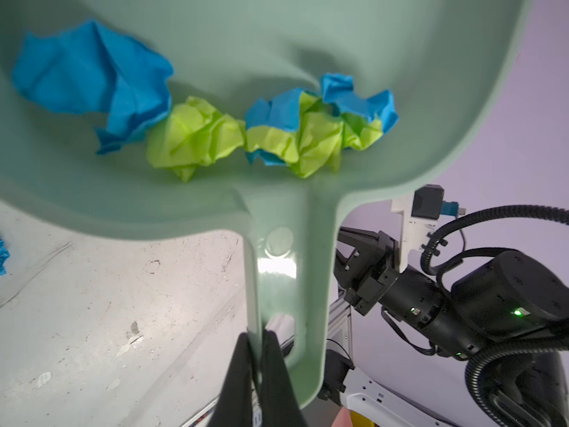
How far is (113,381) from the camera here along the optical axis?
312mm

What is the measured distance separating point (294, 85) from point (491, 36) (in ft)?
0.17

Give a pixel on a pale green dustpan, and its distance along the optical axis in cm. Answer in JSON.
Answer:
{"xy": [256, 36], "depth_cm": 6.6}

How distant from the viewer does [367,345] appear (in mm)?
861

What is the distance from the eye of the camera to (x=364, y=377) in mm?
524

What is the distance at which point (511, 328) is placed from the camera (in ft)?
0.79

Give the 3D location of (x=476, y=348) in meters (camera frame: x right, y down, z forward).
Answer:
(0.193, 0.128, 0.270)

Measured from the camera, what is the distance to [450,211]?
0.27 m

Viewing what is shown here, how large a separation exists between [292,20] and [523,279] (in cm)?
29.0

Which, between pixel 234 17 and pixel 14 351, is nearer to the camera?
pixel 234 17

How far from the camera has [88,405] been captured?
0.953 feet

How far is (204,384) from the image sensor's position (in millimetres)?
426

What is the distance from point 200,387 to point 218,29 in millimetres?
509

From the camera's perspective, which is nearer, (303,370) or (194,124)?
(194,124)

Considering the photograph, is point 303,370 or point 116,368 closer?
point 303,370

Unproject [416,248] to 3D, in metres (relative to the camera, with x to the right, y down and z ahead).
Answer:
(0.146, 0.036, 0.290)

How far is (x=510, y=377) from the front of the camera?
25.7 centimetres
